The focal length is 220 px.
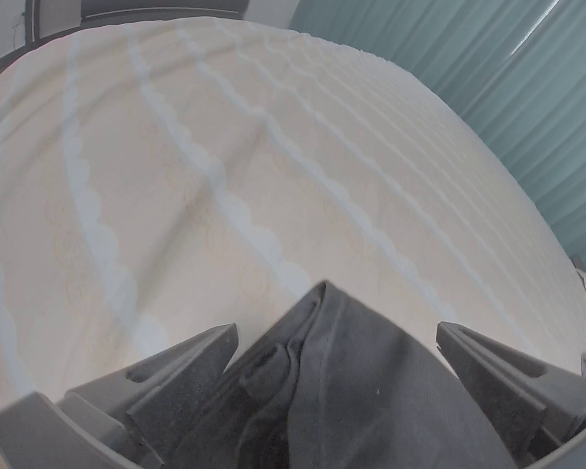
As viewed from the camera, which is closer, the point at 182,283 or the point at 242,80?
the point at 182,283

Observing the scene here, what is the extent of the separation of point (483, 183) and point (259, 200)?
1.684 ft

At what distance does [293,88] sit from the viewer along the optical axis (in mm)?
241

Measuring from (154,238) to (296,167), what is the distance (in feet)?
0.371

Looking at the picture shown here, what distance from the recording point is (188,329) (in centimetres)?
9.5

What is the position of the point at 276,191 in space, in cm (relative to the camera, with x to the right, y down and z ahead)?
(-1.2, -3.0, 15.2)

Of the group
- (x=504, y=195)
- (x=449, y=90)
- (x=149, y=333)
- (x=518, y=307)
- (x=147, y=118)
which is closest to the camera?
(x=149, y=333)

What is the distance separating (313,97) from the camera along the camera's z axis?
247 mm

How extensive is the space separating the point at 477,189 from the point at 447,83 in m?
1.199

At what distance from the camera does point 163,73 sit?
0.172 m

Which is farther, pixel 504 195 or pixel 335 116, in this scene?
pixel 504 195

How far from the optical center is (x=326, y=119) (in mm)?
228

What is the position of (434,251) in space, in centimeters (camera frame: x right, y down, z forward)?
(13.4, 1.8, 18.0)

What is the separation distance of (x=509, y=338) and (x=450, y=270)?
124mm

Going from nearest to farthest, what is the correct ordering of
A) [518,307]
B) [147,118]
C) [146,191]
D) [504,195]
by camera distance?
1. [146,191]
2. [147,118]
3. [518,307]
4. [504,195]

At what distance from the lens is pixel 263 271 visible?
0.121m

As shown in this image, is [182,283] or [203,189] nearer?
[182,283]

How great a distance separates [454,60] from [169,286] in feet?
5.380

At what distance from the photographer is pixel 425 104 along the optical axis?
537 mm

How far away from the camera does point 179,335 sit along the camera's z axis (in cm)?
9.2

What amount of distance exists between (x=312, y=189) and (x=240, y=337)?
0.371 ft

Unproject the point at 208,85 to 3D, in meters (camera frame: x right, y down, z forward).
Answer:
(-0.090, -0.144, 0.186)

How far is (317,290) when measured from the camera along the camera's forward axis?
0.401ft
